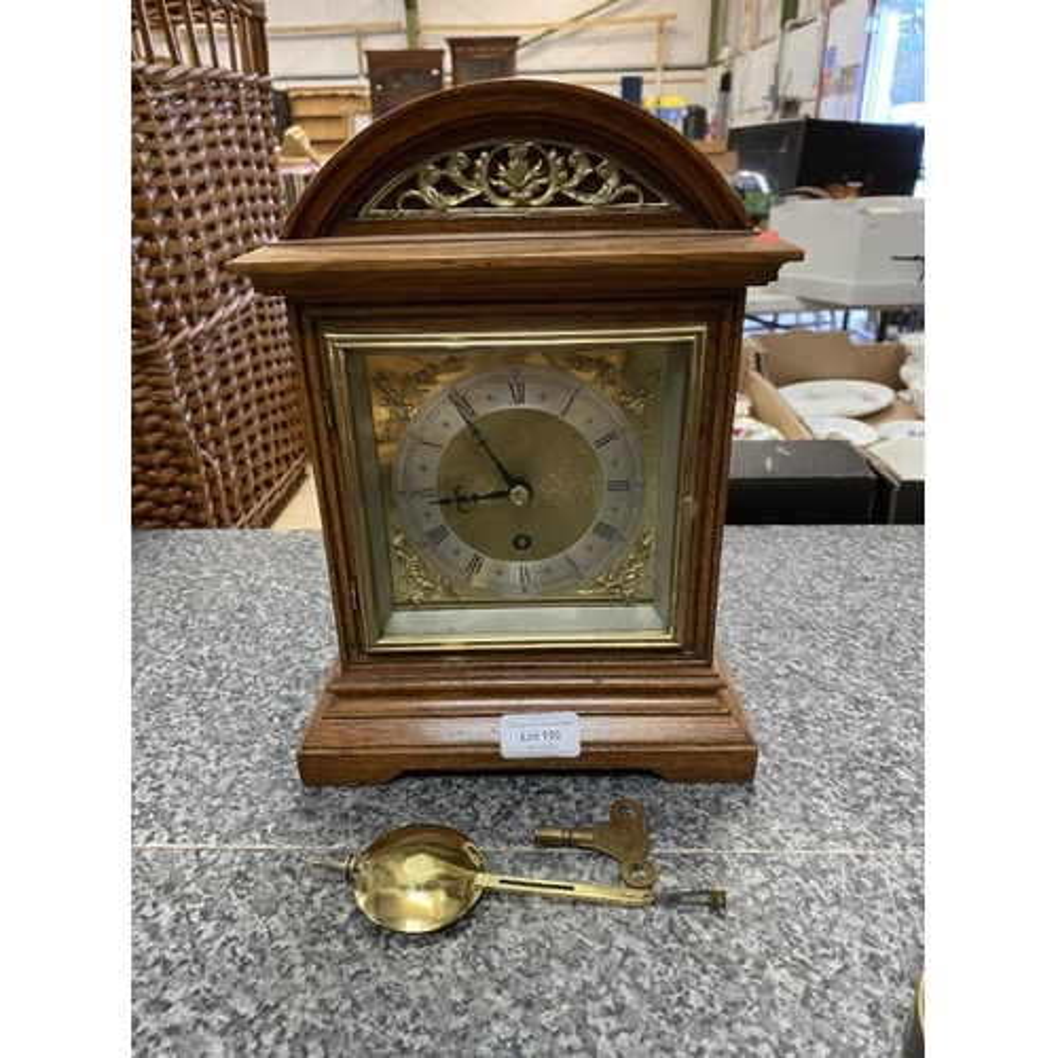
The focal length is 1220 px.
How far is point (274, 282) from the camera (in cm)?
53.6
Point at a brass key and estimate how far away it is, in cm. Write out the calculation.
Pixel: (612, 841)
Edges: (536, 828), (648, 851)
Span in the image = √((648 − 536)² + (851 − 828)²) = 114 px
True span ≈ 5.5 cm
Distance = focal length × true span / span in the image = 1220 × 5.5 / 114 = 58.9 cm
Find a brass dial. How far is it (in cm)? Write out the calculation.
Pixel: (519, 481)
Edges: (394, 468), (644, 491)
Span in the image = √((644 − 394)² + (491 − 468)²) = 251 px
True span ≈ 12.2 cm
Distance = focal length × true span / span in the image = 1220 × 12.2 / 251 = 59.3 cm
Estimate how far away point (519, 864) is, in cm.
58.2
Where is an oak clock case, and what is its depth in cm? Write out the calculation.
Pixel: (523, 434)
Edges: (511, 79), (536, 771)
Span in the image = √((536 − 511)² + (771 − 79)²) = 692 px
True span ≈ 32.9 cm
Distance = focal length × true span / span in the image = 1220 × 32.9 / 692 = 58.0 cm
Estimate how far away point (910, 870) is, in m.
0.578
